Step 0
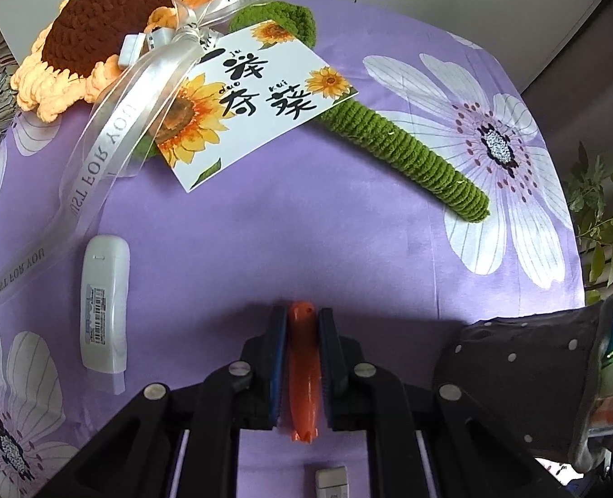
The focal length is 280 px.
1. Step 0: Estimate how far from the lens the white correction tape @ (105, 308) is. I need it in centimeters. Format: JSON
{"result_cm": 10}
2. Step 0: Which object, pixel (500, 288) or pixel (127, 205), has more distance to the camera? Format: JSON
{"result": "pixel (500, 288)"}
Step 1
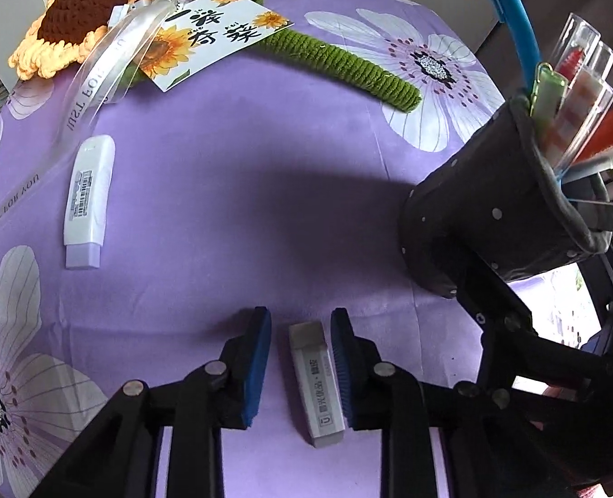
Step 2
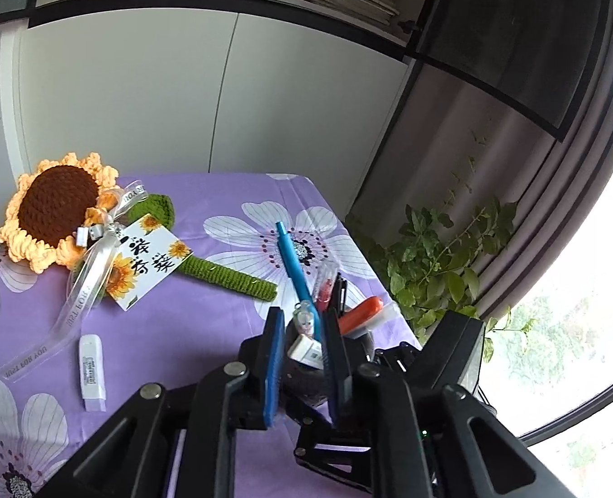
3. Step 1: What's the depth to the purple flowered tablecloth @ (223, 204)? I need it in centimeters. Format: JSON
{"result_cm": 14}
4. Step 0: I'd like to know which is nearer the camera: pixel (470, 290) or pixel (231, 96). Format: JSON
{"result": "pixel (231, 96)"}
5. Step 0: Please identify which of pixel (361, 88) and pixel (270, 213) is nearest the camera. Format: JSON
{"result": "pixel (270, 213)"}
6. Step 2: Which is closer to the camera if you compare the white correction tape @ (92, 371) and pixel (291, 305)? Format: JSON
{"result": "white correction tape @ (92, 371)"}
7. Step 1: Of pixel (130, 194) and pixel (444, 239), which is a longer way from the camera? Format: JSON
{"result": "pixel (130, 194)"}
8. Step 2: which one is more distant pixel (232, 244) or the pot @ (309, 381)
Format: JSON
{"result": "pixel (232, 244)"}
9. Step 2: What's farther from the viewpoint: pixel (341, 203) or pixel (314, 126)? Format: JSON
{"result": "pixel (341, 203)"}
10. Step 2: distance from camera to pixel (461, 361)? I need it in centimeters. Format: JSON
{"result_cm": 12}
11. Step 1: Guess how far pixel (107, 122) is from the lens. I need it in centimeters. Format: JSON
{"result_cm": 14}
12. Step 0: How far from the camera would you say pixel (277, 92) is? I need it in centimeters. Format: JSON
{"result_cm": 13}
